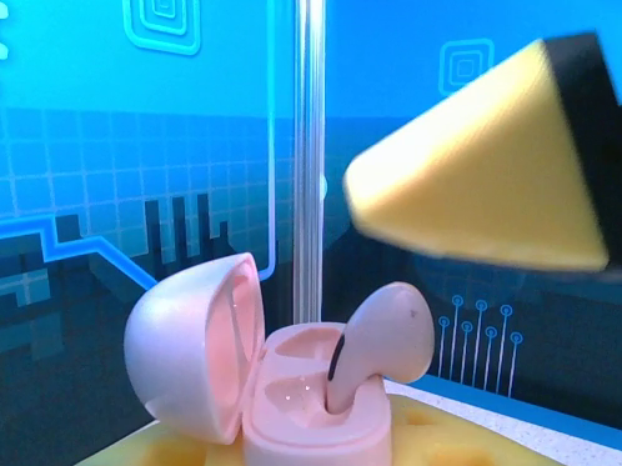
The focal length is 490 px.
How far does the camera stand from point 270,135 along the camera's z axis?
2.573ft

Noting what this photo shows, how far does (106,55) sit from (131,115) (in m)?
0.07

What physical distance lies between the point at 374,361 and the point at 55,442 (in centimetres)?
58.0

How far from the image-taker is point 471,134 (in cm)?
11.0

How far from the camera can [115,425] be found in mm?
599

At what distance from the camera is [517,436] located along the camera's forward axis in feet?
2.02

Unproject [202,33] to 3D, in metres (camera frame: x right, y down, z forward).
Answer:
(-0.143, -0.265, 0.649)

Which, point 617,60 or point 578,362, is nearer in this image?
point 617,60

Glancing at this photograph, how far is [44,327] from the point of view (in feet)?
1.69

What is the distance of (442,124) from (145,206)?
21.56 inches

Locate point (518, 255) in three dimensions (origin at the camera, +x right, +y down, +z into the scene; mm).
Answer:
(47, 5, 110)

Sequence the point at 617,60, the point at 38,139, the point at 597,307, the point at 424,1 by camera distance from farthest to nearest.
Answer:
the point at 424,1 → the point at 597,307 → the point at 617,60 → the point at 38,139

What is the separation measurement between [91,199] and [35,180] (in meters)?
0.06

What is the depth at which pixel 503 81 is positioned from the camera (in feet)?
0.37

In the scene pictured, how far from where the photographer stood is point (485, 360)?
2.424ft

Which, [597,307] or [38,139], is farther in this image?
[597,307]

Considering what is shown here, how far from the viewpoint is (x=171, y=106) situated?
62.2cm

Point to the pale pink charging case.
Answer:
(315,439)
